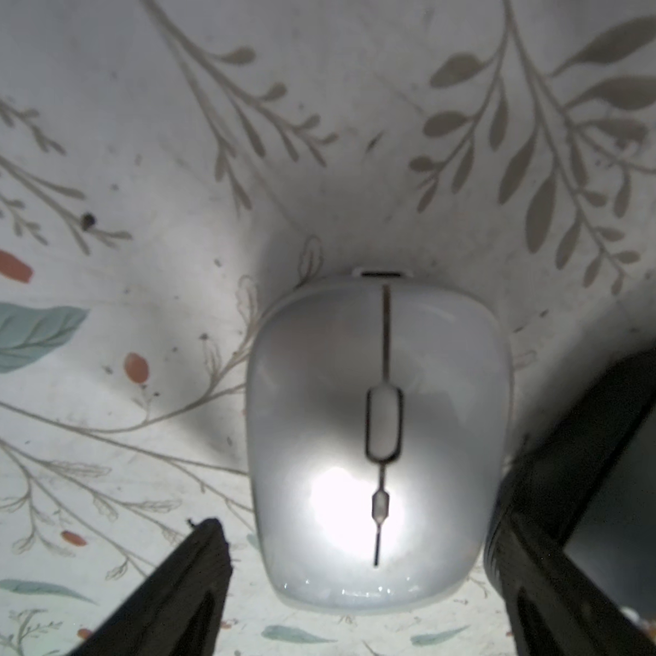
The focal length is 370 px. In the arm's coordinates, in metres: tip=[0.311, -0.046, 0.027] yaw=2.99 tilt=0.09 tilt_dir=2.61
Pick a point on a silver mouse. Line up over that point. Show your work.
Silver mouse: pixel (375, 431)
Where the gripper would land: (359, 535)
Gap right in the image ~ 0.003 m
Gap up in the image ~ 0.040 m
Image right, in the arm's axes = (cos(yaw), sin(yaw)) = (cos(2.99), sin(2.99)) = (-0.989, 0.151)
Image up, in the arm's axes = (-sin(yaw), cos(yaw)) = (-0.151, -0.989)
Move = gap right * image right + gap up * image up = 0.003 * (-0.989, 0.151) + 0.040 * (-0.151, -0.989) = (-0.009, -0.039) m
Target = tip + move = (0.311, -0.046) + (-0.009, -0.039) = (0.302, -0.085) m
Distance to move = sqrt((-0.009)**2 + (-0.039)**2) = 0.040 m
Lined up to begin with (within 0.02 m)? 0.040 >= 0.02, so no
